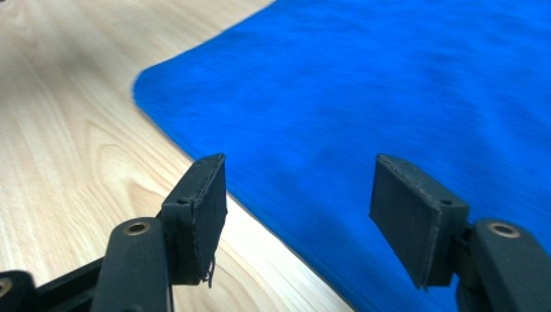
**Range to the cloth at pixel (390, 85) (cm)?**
19.2

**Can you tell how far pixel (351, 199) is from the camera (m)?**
0.148

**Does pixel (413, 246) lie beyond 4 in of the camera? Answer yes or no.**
No.

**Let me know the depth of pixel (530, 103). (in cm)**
17.4

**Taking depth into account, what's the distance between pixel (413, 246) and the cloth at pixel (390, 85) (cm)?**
14.2

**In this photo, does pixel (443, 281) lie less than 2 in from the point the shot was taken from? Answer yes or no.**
No.

